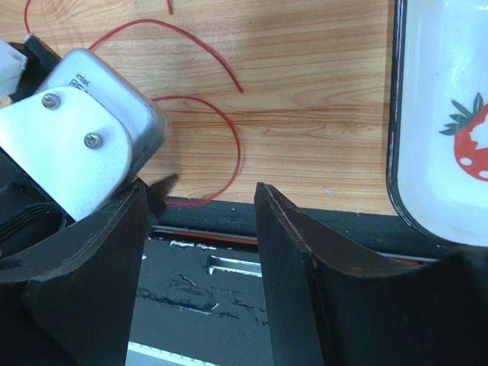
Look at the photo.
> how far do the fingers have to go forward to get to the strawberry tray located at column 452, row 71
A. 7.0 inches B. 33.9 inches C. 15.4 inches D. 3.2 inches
D
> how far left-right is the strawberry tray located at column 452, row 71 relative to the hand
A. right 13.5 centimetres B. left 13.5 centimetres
A
